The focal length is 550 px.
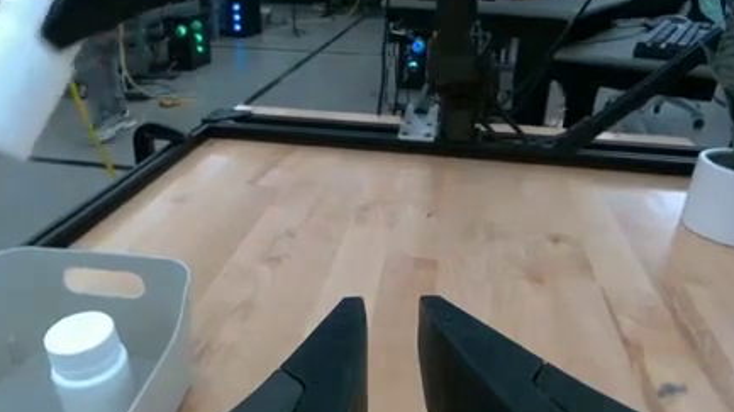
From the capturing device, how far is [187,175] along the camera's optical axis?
0.70 m

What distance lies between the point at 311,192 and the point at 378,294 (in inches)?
8.81

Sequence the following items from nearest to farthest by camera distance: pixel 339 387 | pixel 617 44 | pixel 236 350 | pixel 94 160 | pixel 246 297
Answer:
pixel 339 387 < pixel 236 350 < pixel 246 297 < pixel 617 44 < pixel 94 160

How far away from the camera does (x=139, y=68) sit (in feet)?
15.49

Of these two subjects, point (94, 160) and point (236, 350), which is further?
point (94, 160)

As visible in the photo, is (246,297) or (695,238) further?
(695,238)

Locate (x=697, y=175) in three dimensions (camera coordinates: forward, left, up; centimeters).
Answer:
(60.0, -35.0, 3.2)

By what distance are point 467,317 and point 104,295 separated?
333 mm

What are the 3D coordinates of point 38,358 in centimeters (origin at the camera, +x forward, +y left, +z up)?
(37.1, 23.3, -10.8)

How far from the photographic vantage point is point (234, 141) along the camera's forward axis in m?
0.82

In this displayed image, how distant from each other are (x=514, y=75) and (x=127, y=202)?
0.97m

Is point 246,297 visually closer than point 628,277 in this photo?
Yes

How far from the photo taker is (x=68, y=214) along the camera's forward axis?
21.58 inches

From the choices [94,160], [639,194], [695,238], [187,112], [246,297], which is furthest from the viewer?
[187,112]

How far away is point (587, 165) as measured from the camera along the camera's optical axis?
76.7cm

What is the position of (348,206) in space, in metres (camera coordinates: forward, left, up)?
(0.630, 0.022, 0.000)

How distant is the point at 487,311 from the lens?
0.46 metres

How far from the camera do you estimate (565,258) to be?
543 mm

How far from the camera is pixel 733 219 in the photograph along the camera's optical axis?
568 millimetres

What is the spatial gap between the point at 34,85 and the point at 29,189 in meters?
3.14

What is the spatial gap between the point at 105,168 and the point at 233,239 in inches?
117.02

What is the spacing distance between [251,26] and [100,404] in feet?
18.37

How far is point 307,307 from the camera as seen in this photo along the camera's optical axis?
1.478ft
